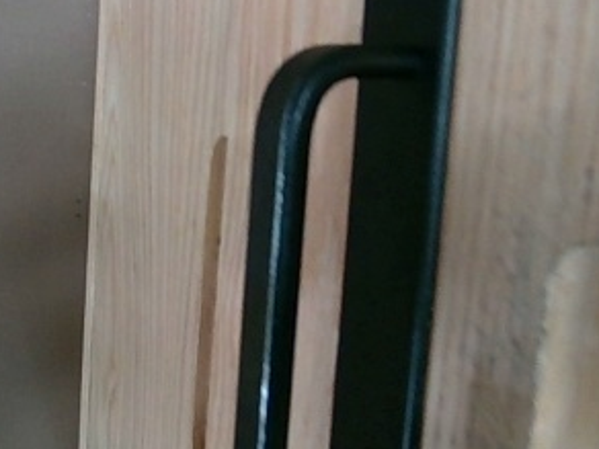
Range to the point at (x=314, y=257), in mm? approximately 202 millimeters
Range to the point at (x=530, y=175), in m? approximately 0.151 meters
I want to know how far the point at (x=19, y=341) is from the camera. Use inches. approximately 14.6 inches
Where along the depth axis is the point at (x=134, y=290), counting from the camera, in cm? approximately 33.1 centimeters
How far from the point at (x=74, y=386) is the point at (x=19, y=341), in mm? approximately 41 millimeters
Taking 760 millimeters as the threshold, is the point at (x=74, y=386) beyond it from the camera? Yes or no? no
